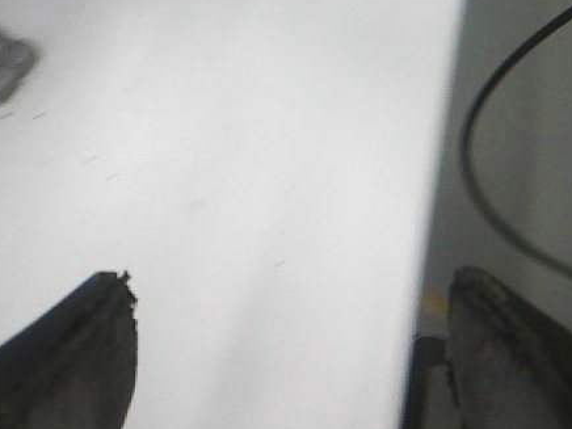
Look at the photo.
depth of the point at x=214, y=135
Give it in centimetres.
33.0 cm
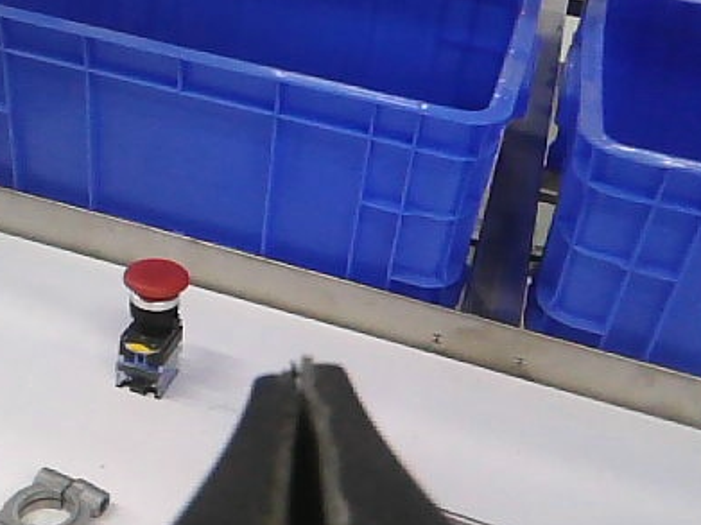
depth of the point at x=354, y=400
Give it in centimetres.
10.2 cm
